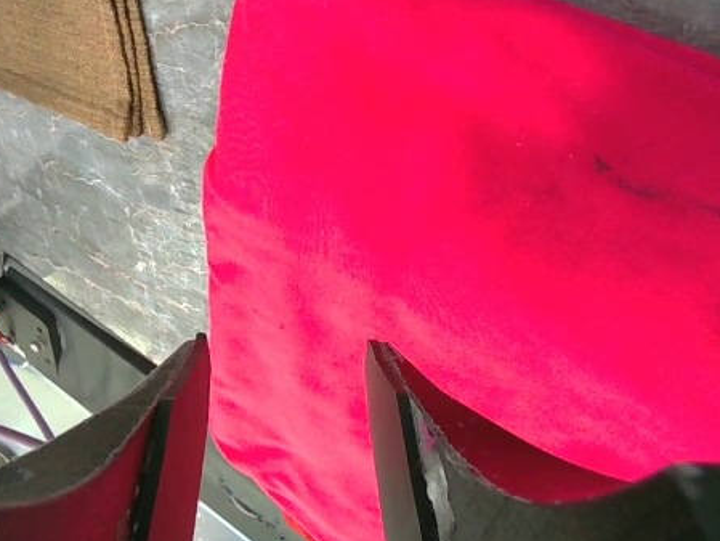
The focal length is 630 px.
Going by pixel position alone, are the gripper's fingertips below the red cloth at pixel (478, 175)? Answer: yes
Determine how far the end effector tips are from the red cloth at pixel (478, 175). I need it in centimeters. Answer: 6.4
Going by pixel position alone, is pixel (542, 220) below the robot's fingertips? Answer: no
